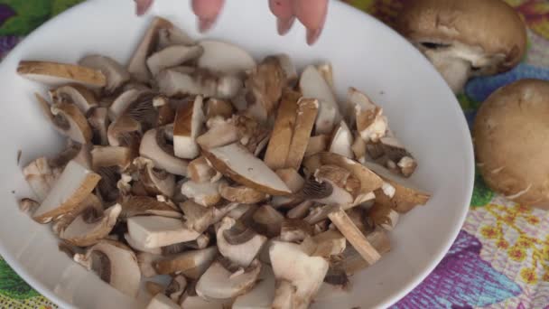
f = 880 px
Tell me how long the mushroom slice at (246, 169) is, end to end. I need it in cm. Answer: 4.0
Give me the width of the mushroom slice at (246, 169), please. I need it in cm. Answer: 1.3
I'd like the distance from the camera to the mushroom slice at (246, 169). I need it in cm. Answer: 37.0
